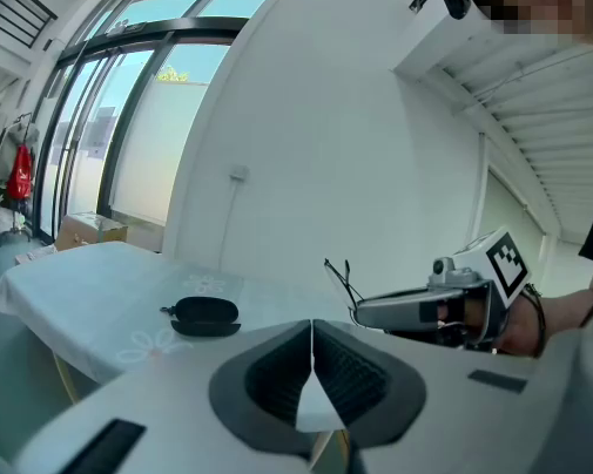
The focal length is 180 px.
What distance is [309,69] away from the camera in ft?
3.047

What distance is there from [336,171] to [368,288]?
0.810 metres

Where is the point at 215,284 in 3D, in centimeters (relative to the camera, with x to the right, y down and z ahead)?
(-32.1, 18.7, 66.6)

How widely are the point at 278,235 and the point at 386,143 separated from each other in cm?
94.6

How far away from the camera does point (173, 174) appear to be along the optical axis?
1.271 metres

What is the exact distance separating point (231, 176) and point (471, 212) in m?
1.976

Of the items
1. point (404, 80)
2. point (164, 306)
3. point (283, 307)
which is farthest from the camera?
point (404, 80)

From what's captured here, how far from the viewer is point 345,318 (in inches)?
25.25

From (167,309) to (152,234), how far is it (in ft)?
4.656

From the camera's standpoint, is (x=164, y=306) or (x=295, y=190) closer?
(x=164, y=306)

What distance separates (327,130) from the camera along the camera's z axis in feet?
3.258

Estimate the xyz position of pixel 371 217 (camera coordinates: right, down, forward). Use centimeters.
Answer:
(48.6, -12.6, 108.3)

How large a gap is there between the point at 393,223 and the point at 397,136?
2.040ft

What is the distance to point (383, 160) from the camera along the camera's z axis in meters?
1.038

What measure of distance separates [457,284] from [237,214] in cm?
104.6

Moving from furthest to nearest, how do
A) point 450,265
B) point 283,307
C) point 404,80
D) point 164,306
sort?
point 404,80, point 283,307, point 164,306, point 450,265

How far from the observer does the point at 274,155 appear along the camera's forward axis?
99.8cm

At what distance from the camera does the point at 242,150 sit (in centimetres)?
98.4

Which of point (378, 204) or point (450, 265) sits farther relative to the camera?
point (378, 204)

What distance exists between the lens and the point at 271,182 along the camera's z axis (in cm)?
101.8

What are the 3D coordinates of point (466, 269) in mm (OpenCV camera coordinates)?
(175, 35, 135)

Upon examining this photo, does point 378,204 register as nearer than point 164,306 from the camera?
No

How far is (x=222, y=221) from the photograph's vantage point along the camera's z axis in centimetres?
103.0
